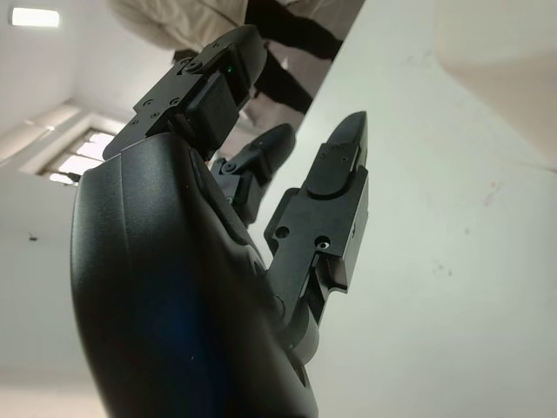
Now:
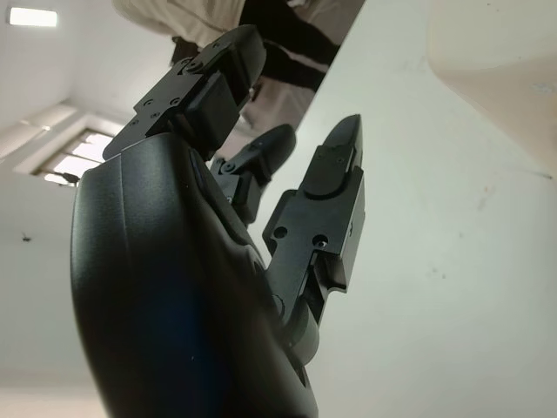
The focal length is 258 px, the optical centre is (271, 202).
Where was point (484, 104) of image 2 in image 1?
[491, 99]
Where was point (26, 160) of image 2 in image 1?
[31, 160]
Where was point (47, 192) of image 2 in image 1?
[51, 191]
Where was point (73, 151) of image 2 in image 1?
[78, 151]
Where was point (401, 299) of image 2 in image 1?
[406, 296]
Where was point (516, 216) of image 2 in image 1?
[523, 213]
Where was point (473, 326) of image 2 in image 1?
[479, 324]
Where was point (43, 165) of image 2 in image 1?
[47, 165]
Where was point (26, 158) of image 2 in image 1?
[30, 159]
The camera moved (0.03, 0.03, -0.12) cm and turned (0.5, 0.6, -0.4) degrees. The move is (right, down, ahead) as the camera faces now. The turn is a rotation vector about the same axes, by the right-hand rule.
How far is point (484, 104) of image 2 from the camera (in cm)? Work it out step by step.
Match in image 1: (491, 99)
Lens distortion: small
Corrected for the turn = (491, 99) rotated by (-0.5, -0.6, 0.4) degrees = (486, 104)
Shift in x = 486 - 484 = 2 px, too small to triangulate
Depth by eye: about 11.5 cm
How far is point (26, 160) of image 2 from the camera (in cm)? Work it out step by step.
Match in image 1: (31, 160)
Lens distortion: small
Corrected for the turn = (31, 160) rotated by (-0.5, -0.6, 0.4) degrees = (27, 160)
Shift in x = 27 - 26 = 1 px, too small to triangulate
Depth by eye: about 273.0 cm
